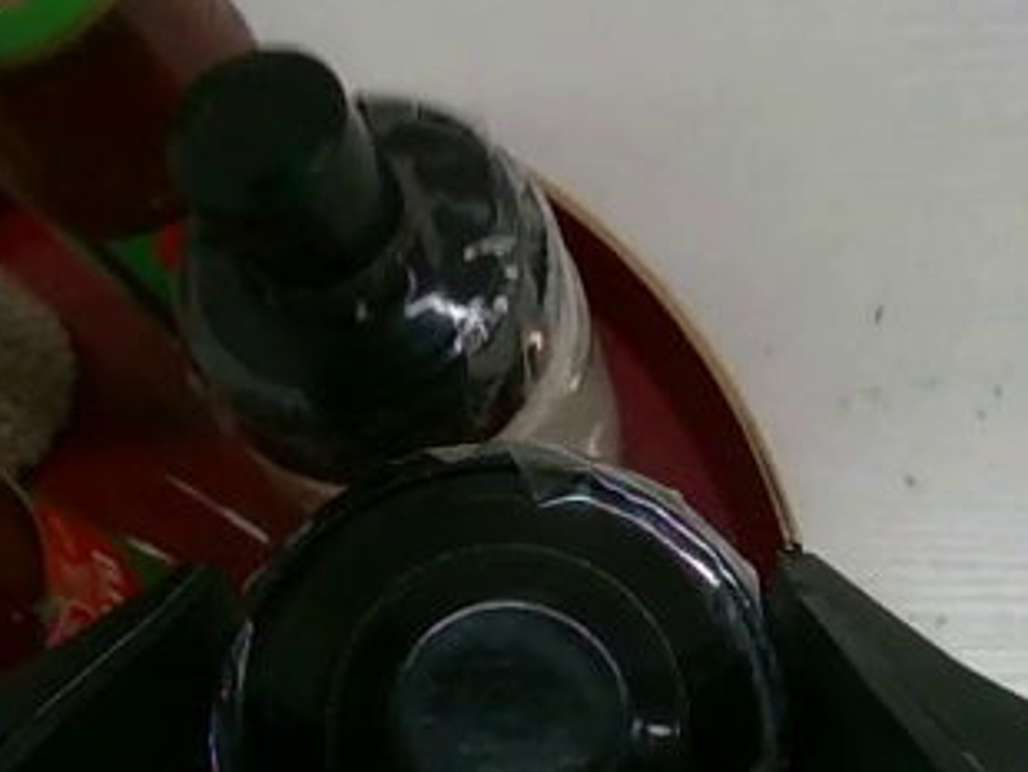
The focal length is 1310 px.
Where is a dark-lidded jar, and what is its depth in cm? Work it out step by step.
Pixel: (379, 286)
Edge pixels: (178, 292), (558, 236)
Span in the image = sqrt((558 - 178)^2 + (292 - 236)^2) = 384 px
True span: about 5.7 cm
Distance from the camera = focal length * true span / span in the image = 1310 * 5.7 / 384 = 19.4 cm
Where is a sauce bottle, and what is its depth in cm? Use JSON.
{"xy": [48, 4], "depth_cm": 18.7}
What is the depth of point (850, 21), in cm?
32.4
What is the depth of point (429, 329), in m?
0.184
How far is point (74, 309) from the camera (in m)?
0.327
